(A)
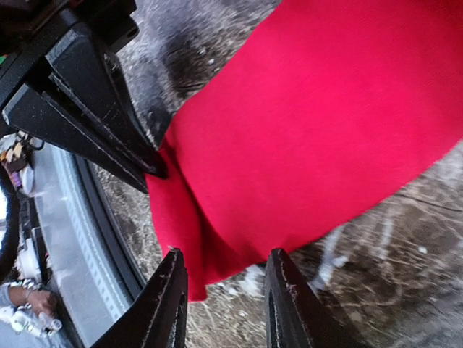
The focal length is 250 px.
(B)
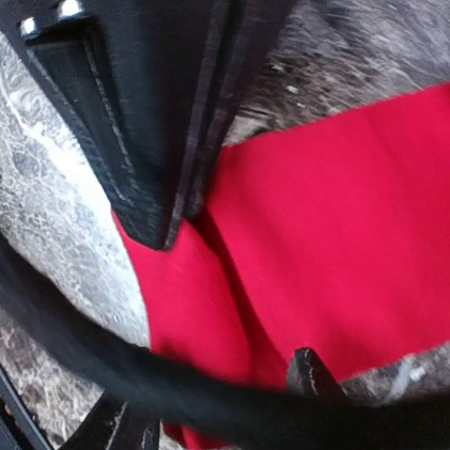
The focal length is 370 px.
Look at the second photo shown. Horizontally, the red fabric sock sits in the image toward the right.
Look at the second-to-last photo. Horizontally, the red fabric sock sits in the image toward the right.
